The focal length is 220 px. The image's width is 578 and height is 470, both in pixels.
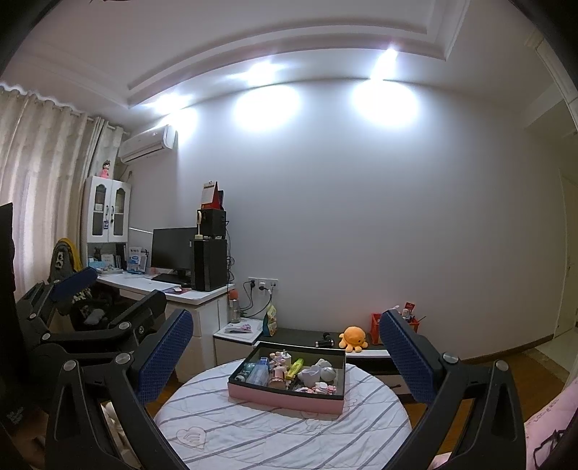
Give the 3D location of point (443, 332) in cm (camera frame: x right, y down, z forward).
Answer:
(127.2, 67.8, 135.1)

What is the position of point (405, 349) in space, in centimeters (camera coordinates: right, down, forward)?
(6.0, 5.0, 9.1)

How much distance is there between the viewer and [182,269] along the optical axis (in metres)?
1.680

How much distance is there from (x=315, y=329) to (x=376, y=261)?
26.59 inches

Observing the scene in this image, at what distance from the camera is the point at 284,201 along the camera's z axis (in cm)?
164.2

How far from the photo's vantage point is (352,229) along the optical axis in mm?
1529

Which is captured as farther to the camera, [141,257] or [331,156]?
[141,257]

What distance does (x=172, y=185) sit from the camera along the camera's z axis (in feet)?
6.265

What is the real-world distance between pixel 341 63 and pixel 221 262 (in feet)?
6.253

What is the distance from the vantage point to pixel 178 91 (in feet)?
5.270

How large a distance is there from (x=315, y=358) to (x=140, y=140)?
2571mm

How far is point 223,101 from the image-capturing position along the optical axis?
1.788 m

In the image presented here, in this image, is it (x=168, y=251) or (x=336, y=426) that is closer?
(x=336, y=426)

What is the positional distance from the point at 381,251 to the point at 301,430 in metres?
1.363

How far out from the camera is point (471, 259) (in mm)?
1294

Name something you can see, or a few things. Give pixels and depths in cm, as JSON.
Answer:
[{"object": "striped white cloth", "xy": [271, 430], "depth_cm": 33.8}, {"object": "yellow-green stick", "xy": [294, 367], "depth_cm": 57.9}]

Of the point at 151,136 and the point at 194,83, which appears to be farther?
the point at 151,136

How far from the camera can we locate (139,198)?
6.705 ft
